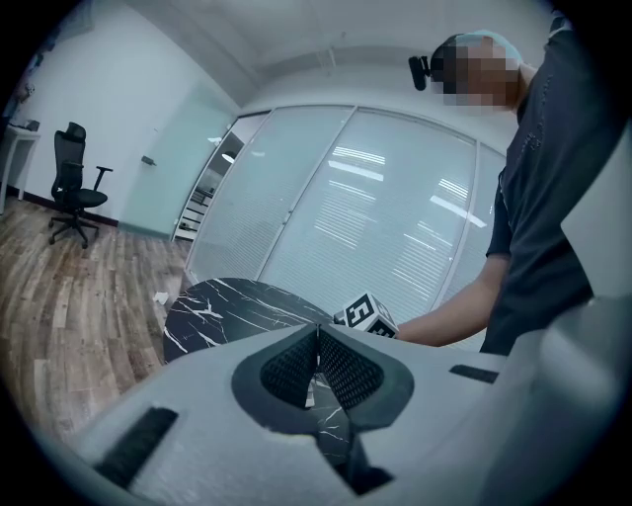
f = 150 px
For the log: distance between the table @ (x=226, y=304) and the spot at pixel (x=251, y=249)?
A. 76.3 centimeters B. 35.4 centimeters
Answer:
A. 76.3 centimeters
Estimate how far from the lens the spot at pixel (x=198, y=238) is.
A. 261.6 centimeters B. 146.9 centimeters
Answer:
B. 146.9 centimeters
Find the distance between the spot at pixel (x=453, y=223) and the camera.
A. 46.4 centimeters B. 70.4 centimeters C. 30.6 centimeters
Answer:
B. 70.4 centimeters
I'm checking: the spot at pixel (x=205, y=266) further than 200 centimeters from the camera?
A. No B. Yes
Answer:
A. No
